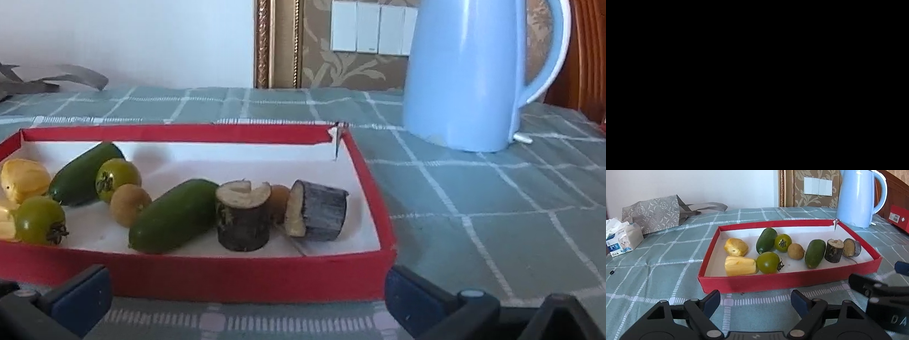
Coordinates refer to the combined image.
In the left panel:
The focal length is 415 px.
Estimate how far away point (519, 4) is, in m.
0.36
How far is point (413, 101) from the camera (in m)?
0.47
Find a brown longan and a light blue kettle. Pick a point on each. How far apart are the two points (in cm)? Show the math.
Brown longan: pixel (130, 205), depth ≈ 26.7 cm
Light blue kettle: pixel (472, 51), depth ≈ 39.8 cm
Offset in the image plane ≈ 36.2 cm
Depth offset = 39.8 − 26.7 = 13.1 cm
Straight-line distance = √(offset in the image plane² + depth offset²) = √(36.2² + 13.1²) = 38.5 cm
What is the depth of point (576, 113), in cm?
59.2
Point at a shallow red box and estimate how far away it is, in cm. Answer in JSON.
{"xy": [172, 273], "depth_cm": 20.0}
